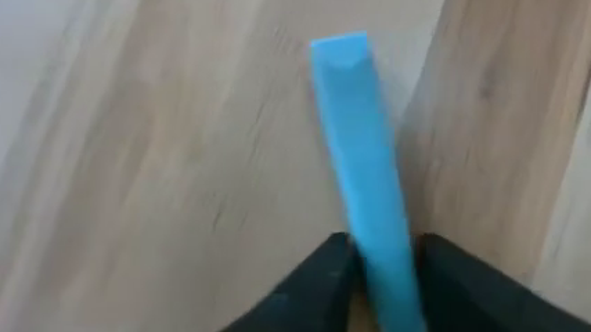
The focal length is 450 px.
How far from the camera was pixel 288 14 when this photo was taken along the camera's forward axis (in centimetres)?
10.4

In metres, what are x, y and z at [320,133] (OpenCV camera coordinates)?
(0.006, -0.007, 0.102)

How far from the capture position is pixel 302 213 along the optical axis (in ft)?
0.333

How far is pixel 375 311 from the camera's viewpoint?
0.311ft

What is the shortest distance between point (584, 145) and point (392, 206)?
0.169 ft

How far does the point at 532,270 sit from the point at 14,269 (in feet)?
0.380

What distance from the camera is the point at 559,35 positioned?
0.332 feet

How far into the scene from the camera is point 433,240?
0.097 m

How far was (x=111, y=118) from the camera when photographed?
0.104 metres

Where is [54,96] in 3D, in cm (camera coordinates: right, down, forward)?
(-5.2, -1.5, 10.5)

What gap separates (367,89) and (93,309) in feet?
0.249

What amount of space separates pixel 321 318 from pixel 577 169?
7.5 centimetres

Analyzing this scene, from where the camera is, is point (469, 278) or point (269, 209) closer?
point (469, 278)

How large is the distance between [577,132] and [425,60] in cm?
4.1

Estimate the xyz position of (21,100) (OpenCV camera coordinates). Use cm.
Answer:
(-5.9, -1.4, 10.5)

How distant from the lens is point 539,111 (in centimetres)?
10.1

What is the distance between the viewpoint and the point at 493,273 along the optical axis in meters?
0.078

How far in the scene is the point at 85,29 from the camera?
4.16 inches

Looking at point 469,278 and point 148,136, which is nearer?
point 469,278

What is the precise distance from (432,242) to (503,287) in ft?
0.080
